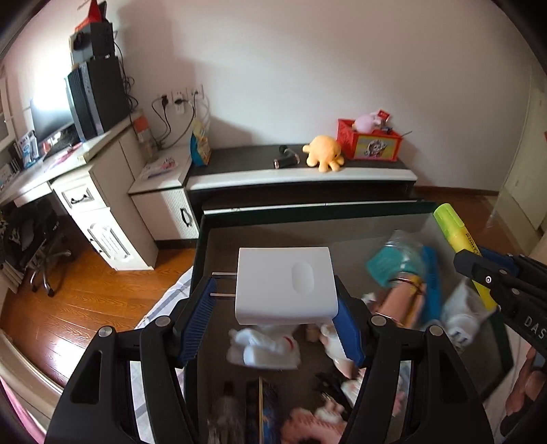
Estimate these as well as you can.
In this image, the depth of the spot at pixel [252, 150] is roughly 108.9 centimetres.
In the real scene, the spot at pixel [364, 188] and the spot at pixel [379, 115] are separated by 51.1 centimetres, point to point.
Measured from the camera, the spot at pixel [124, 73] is 70.3 centimetres away.
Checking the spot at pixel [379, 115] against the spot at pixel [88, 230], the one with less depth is the spot at pixel [88, 230].
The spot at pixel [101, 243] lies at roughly 83.2 centimetres from the camera.
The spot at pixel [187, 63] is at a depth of 76.8 centimetres.
